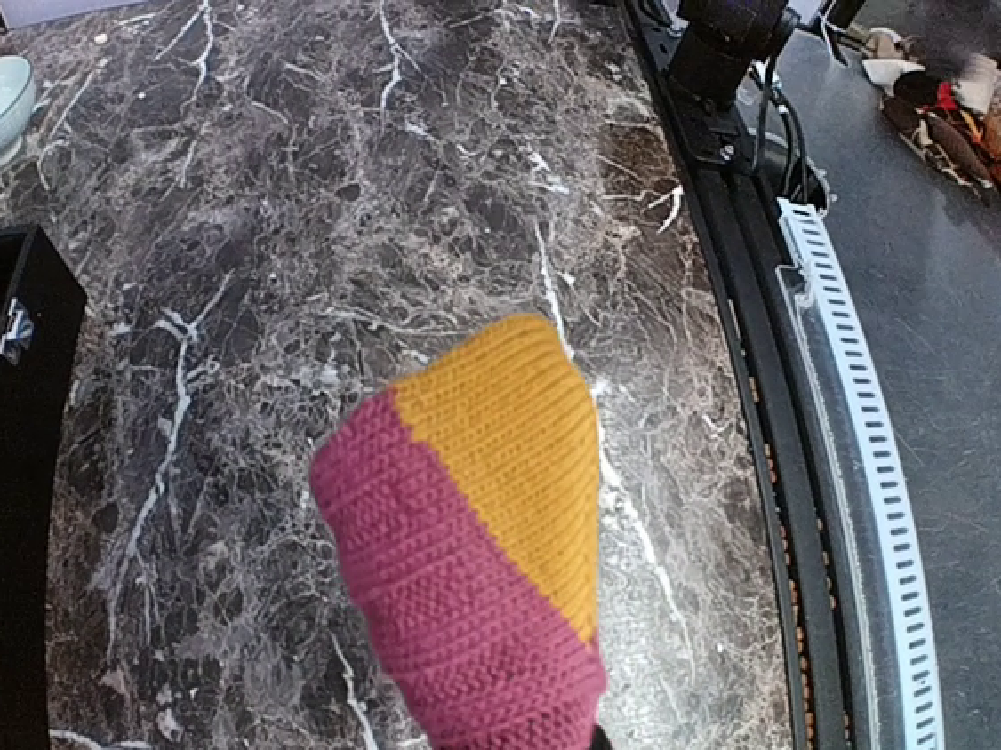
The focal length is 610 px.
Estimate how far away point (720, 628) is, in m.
0.309
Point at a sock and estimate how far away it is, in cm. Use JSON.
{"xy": [454, 487], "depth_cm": 7.8}
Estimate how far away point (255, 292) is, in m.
0.332
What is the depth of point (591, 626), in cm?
8.4
